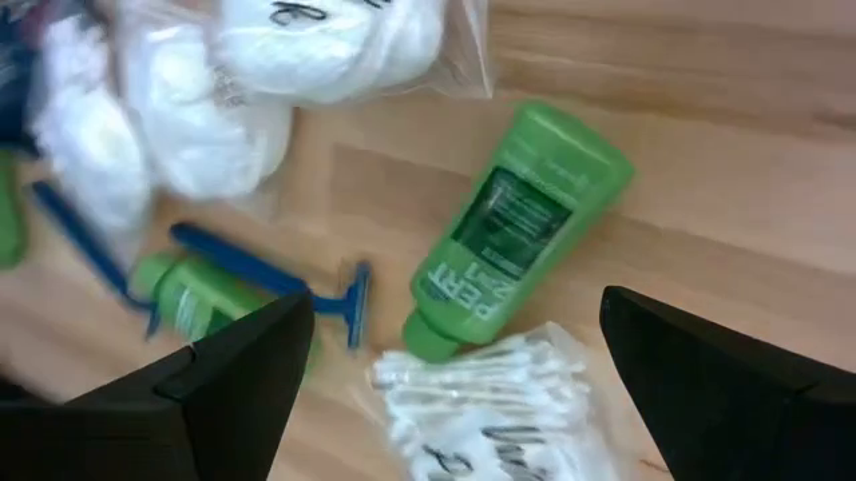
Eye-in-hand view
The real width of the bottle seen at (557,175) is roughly 3 cm.
